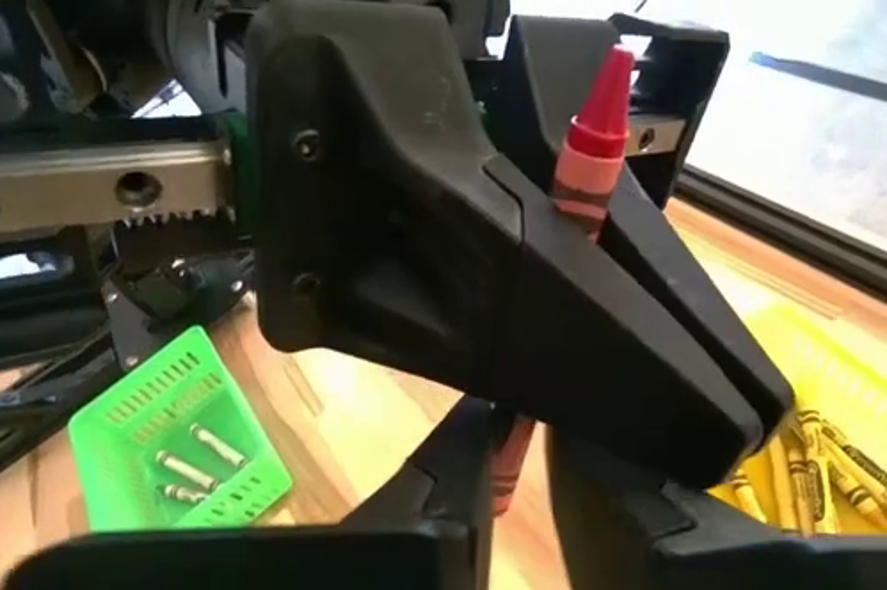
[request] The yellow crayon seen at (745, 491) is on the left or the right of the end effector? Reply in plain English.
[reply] From what I can see, right.
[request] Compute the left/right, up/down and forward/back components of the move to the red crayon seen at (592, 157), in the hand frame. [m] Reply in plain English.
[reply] Roughly 0.005 metres to the right, 0.049 metres up and 0.014 metres back.
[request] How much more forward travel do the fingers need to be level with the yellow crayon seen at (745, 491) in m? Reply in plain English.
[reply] 0.150 metres more.
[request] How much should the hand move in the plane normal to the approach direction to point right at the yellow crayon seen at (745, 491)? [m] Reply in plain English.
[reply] In the gripper frame, pointing the fingers straight at the yellow crayon seen at (745, 491) calls for a shift of 0.127 metres to the right and 0.130 metres down.
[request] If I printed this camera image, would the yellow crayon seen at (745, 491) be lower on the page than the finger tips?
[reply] Yes.
